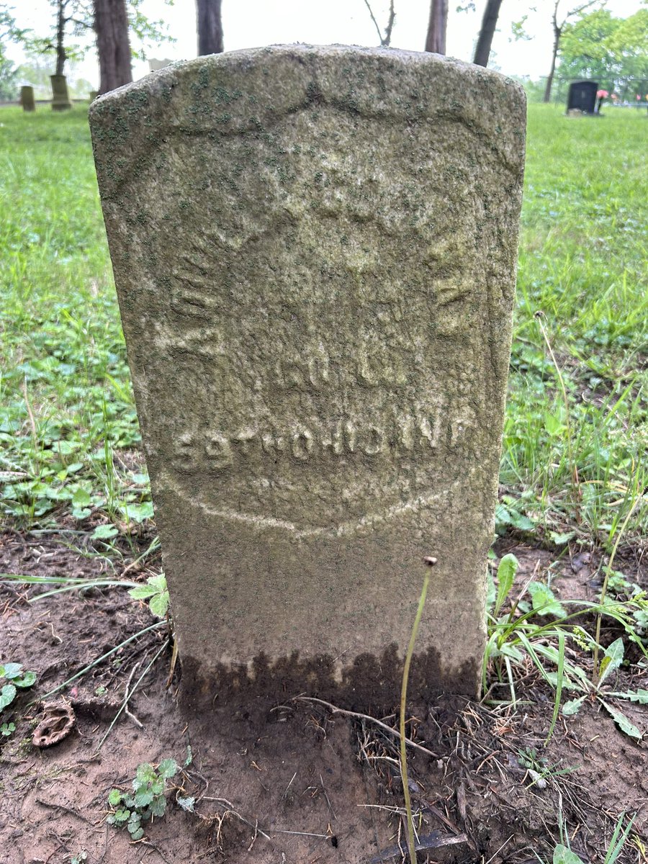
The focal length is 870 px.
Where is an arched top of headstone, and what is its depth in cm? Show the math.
Position in the image: (308, 89)
Opposite edges: (94, 103), (523, 92)
Apparent size = √((523 − 94)² + (103 − 92)²) = 429 px
Actual size ≈ 25.6 cm
Depth = focal length × actual size ÷ apparent size = 870 × 25.6 ÷ 429 = 51.9 cm
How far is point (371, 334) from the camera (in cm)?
57.5
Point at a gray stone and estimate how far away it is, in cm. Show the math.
Position in the image: (318, 356)
Opposite edges: (307, 50), (333, 698)
Apparent size = √((333 − 307)² + (698 − 50)²) = 649 px
Actual size ≈ 42.9 cm
Depth = focal length × actual size ÷ apparent size = 870 × 42.9 ÷ 649 = 57.5 cm
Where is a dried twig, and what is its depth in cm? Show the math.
Position in the image: (371, 721)
Opposite edges: (294, 696), (440, 757)
Apparent size = √((440 − 294)² + (757 − 696)²) = 158 px
Actual size ≈ 12.0 cm
Depth = focal length × actual size ÷ apparent size = 870 × 12.0 ÷ 158 = 66.1 cm
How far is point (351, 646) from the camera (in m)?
0.664
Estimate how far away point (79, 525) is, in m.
0.872
